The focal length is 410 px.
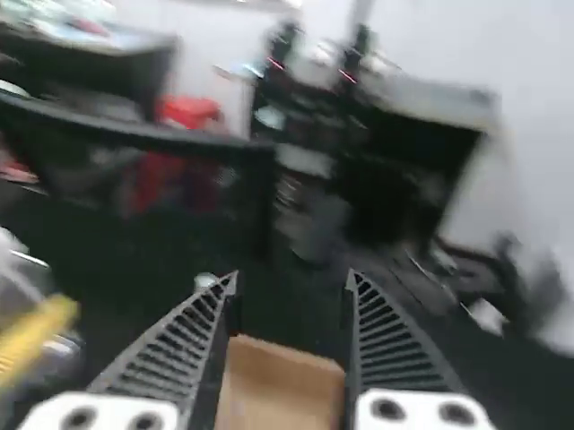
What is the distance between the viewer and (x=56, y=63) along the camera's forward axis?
5.902ft

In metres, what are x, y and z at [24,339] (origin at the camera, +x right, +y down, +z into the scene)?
(-0.127, 0.063, 0.201)

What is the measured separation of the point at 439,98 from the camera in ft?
5.047

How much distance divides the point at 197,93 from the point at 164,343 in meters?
2.212

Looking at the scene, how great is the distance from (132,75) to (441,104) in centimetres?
130.5

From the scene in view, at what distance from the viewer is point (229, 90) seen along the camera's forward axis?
209.1 centimetres

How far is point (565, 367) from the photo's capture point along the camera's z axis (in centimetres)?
47.3

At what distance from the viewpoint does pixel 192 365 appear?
90 mm

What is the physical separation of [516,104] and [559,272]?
2.084 feet

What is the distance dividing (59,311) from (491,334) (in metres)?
0.489

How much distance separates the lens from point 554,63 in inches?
55.02

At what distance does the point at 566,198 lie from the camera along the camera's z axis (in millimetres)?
1533

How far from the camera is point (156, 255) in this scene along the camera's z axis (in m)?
0.527

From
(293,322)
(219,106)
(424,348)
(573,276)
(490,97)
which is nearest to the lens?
(424,348)

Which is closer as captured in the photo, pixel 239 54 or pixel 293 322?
pixel 293 322

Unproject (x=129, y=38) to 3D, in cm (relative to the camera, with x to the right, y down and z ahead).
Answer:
(-70.8, -80.3, 189.8)

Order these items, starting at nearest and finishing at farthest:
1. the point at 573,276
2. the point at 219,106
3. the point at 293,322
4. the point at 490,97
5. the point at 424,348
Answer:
the point at 424,348 < the point at 293,322 < the point at 573,276 < the point at 490,97 < the point at 219,106

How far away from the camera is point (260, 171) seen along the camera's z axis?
1.813 feet

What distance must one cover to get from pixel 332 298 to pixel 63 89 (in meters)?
1.835

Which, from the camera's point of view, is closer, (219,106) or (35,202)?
(35,202)

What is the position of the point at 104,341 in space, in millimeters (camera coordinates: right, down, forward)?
(-181, 134, 418)

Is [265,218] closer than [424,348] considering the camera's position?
No

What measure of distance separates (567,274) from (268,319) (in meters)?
1.096
